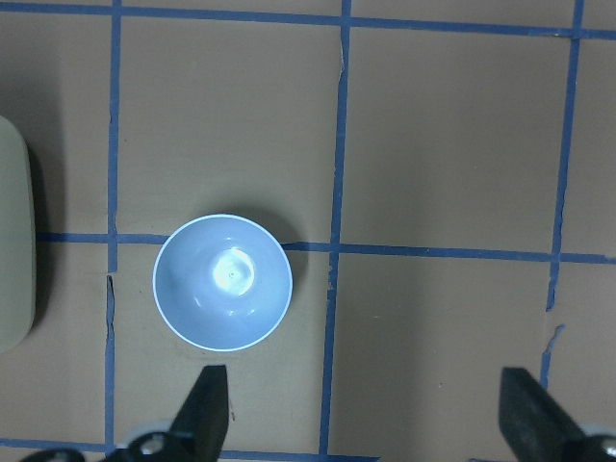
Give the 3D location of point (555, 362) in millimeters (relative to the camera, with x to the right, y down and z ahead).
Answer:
(275, 145, 499)

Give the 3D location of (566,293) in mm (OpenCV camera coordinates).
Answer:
(283, 67, 493)

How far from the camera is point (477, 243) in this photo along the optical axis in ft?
1.61

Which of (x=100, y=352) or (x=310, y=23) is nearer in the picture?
(x=310, y=23)

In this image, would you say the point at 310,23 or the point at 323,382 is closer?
the point at 310,23

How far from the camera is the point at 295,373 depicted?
50.5cm

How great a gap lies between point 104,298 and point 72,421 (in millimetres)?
149

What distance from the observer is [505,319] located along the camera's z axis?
0.50 meters

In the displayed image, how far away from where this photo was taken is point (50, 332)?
1.650 feet

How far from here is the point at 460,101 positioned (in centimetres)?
47.9

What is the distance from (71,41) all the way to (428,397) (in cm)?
55.3

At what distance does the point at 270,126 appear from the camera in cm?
48.3

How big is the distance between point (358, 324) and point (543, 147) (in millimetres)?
278

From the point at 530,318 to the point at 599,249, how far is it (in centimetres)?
10.5

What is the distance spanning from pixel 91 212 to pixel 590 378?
58.6cm

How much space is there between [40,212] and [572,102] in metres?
0.59

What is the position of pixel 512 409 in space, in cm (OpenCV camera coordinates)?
(6.1, 5.4, 13.5)

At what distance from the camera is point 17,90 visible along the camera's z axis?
48.2 cm

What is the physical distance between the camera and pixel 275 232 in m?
0.49

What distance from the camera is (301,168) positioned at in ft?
1.60
